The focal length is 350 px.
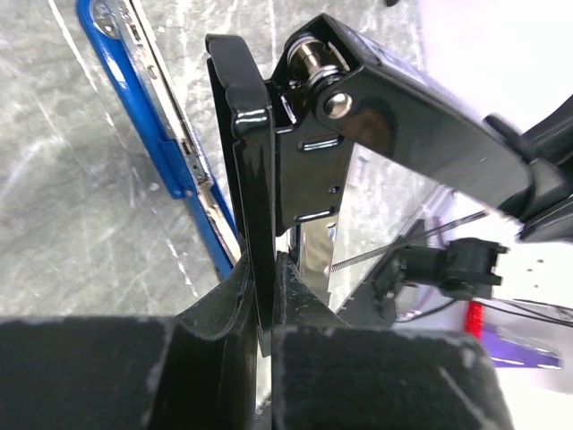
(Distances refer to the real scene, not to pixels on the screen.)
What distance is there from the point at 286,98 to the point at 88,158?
0.205 meters

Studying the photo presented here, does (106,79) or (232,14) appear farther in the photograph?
(232,14)

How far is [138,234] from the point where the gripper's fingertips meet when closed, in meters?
0.156

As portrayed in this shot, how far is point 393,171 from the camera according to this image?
56.9 centimetres

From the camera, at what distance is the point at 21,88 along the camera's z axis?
206mm

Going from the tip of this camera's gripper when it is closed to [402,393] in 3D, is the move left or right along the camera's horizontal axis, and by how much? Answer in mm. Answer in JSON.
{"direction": "right", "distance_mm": 16}

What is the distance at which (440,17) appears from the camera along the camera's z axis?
0.634 metres

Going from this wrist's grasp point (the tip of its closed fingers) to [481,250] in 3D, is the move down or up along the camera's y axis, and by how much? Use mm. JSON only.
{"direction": "down", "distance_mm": 29}

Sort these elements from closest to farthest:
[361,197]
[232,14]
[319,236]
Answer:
1. [319,236]
2. [232,14]
3. [361,197]

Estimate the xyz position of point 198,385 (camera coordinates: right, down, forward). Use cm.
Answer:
(-1.1, 2.0, 4.2)

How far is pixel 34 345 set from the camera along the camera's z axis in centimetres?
3.2

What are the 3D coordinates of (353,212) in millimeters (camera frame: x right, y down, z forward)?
(94, -6, 485)

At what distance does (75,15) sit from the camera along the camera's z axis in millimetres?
225

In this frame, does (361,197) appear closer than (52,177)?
No

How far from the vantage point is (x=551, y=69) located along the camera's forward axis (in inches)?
22.81

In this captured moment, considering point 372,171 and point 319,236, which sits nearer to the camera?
point 319,236

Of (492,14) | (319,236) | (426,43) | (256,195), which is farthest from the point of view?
(426,43)

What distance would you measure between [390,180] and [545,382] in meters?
0.740

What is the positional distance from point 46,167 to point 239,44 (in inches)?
7.86

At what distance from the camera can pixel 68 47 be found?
22.3 cm

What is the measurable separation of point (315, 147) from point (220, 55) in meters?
0.029

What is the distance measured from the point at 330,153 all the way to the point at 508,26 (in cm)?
68.8

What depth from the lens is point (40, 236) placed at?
0.713 ft

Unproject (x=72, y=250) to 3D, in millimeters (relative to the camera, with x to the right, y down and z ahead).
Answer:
(-141, 22, 231)

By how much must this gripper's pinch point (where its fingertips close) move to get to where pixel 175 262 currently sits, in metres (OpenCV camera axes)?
(-0.085, 0.019, 0.138)

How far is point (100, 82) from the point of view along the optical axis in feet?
0.783

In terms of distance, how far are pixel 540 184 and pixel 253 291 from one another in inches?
4.95
